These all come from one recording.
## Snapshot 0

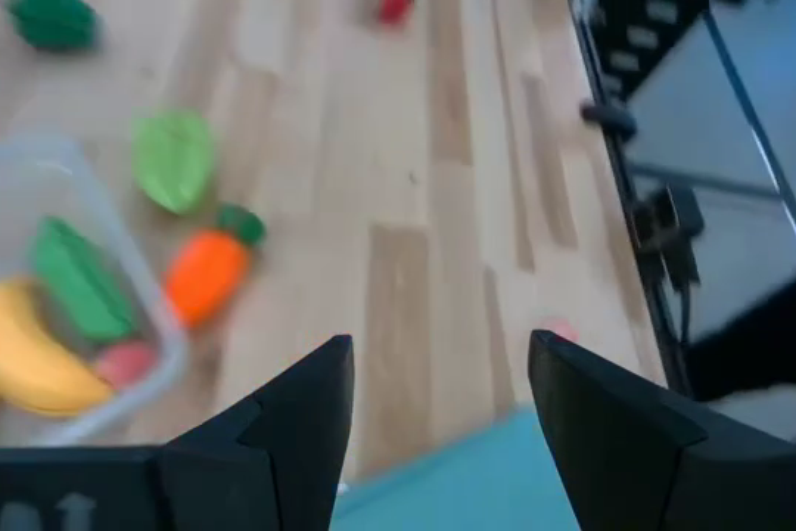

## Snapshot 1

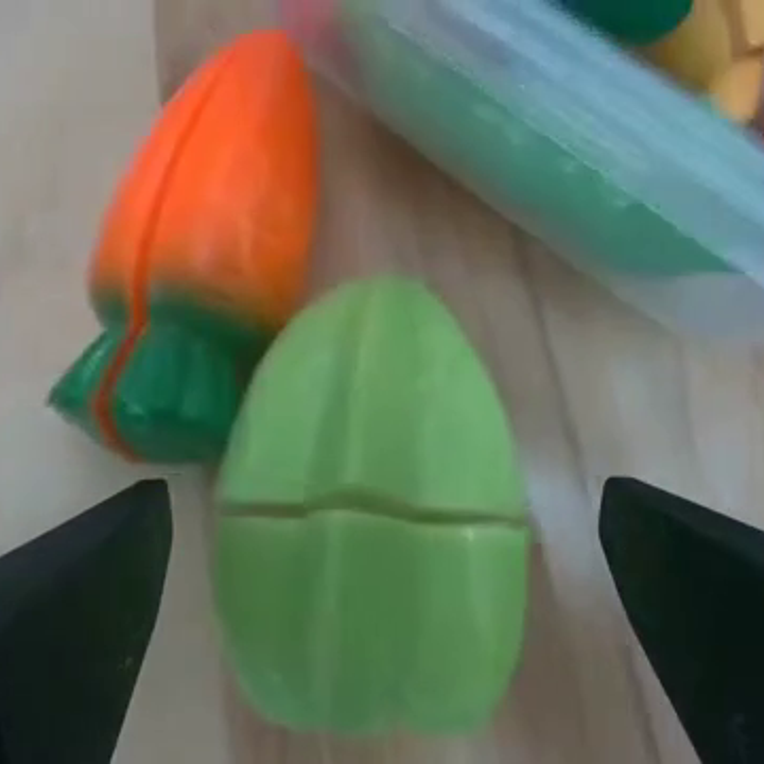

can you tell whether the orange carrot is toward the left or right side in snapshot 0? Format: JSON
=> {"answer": "left"}
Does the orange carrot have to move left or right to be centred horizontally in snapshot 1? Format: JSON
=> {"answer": "right"}
